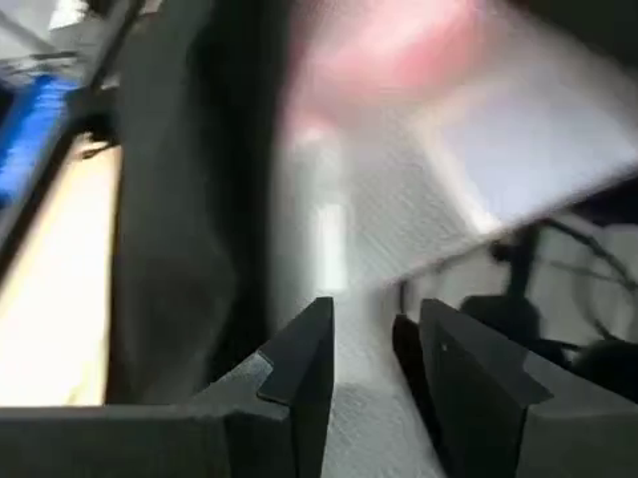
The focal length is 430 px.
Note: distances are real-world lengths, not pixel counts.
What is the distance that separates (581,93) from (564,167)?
0.098ft

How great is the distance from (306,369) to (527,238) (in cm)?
11.4

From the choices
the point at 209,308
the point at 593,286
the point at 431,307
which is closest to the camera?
the point at 431,307

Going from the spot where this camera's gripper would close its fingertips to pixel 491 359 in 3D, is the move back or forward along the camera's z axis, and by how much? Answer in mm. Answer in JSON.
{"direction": "back", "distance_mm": 38}

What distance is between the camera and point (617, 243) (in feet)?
0.439

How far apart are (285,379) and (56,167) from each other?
1.621 ft

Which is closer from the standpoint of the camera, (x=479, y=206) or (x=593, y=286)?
(x=593, y=286)

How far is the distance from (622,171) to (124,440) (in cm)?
16.2

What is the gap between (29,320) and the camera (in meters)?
0.385

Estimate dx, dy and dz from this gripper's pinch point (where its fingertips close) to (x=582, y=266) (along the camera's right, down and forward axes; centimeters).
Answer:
(7.2, -1.1, 2.9)

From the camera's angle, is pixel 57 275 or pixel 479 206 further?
pixel 57 275

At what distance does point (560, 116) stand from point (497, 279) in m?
0.066

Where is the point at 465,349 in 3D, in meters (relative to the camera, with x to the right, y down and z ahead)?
(0.026, 0.020, 0.076)

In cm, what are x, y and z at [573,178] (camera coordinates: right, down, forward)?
(9.0, -2.1, 14.7)

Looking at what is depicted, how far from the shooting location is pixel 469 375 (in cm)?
7.4

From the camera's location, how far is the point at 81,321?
34.5 centimetres

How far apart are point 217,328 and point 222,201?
2.39 inches

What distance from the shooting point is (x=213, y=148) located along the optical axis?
22.0 centimetres

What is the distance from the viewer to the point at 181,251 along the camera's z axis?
209mm

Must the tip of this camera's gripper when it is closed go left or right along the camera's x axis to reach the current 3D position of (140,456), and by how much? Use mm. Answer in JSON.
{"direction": "left", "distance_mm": 31}

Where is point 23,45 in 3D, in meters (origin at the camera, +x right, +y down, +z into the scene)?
(-1.784, -1.170, 2.680)

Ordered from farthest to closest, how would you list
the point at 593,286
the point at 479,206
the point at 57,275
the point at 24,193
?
the point at 24,193, the point at 57,275, the point at 479,206, the point at 593,286

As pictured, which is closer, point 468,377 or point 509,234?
point 468,377

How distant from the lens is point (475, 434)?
7.3cm

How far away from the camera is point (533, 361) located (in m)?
0.069

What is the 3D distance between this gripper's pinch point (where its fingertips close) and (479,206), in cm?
7.8

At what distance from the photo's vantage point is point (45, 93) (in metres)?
1.424
